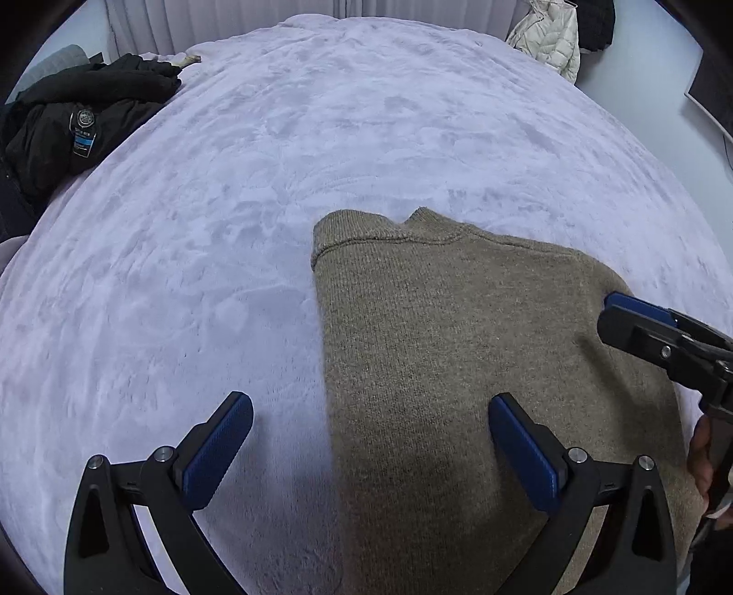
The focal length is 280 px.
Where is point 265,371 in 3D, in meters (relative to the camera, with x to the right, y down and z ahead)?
(-0.052, 0.030, 0.134)

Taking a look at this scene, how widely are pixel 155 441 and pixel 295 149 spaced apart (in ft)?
0.775

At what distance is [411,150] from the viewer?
0.689 feet

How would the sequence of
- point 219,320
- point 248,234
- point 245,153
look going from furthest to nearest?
1. point 245,153
2. point 248,234
3. point 219,320

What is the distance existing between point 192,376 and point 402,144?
236mm

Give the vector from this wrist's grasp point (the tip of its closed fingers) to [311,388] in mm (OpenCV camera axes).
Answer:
(-28, 2, 1)

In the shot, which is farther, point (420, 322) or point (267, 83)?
point (267, 83)

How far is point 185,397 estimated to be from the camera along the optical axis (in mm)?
124

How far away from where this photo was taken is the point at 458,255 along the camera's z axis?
15.1 centimetres

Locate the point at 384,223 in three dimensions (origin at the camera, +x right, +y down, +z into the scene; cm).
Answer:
(0.9, -5.1, 15.5)

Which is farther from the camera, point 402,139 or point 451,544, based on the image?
point 402,139

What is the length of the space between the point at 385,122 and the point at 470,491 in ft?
0.968

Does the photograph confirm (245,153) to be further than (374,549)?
Yes

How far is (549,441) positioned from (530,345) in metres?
0.067

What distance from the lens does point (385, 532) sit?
9.2 cm

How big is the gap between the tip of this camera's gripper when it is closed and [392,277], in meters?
0.054

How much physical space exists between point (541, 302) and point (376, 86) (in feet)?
1.059

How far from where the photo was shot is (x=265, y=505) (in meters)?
0.104

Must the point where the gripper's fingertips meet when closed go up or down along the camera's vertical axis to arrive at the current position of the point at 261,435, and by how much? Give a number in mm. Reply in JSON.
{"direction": "down", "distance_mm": 24}

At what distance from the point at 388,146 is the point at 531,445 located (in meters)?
0.234

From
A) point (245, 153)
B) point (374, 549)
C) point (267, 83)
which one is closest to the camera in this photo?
point (374, 549)

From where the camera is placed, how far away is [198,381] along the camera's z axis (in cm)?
12.9

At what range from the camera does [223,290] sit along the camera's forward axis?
0.498 feet

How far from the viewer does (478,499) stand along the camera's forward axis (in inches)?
3.88

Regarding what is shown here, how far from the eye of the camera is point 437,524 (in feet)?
0.307

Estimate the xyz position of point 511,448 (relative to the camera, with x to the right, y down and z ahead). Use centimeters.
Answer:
(5.6, 5.3, 9.1)

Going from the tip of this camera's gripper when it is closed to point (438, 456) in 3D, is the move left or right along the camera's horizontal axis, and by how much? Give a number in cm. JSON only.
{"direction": "right", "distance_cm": 3.0}
